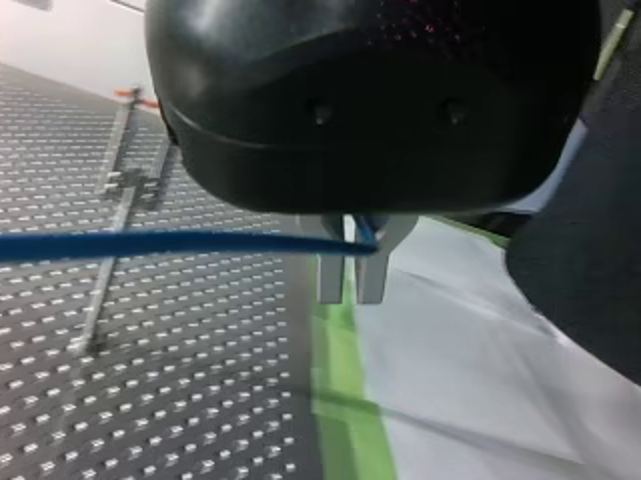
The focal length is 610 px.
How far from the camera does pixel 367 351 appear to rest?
49.1 centimetres

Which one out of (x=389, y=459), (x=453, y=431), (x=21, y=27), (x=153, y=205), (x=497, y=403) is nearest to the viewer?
(x=153, y=205)

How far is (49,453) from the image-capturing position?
0.299 m

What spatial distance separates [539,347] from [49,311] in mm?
499

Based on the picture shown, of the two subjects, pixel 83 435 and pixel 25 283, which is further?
pixel 25 283

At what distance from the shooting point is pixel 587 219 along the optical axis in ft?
2.457

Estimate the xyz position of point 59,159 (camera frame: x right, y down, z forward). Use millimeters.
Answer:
(-247, -77, 573)

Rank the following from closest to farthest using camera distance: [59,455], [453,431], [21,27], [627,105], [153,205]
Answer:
[59,455]
[153,205]
[453,431]
[627,105]
[21,27]

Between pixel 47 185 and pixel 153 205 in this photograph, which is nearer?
pixel 153 205

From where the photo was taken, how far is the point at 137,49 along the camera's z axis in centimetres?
116.2

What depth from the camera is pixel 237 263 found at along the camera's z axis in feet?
1.743

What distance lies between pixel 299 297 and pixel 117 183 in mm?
230

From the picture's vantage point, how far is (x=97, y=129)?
668 mm

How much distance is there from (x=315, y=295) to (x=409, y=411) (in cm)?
13.8

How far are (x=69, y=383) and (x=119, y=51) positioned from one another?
3.134ft

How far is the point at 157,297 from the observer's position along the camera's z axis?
1.460 ft

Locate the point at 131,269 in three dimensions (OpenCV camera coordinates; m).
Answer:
(-0.145, 0.022, 0.463)

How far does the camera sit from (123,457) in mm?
315

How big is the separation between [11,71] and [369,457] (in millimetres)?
620

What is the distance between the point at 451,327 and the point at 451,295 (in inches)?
2.90

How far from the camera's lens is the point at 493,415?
490 millimetres

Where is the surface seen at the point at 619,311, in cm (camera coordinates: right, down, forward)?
(33.4, 8.0, 68.8)

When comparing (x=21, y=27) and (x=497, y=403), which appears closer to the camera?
(x=497, y=403)
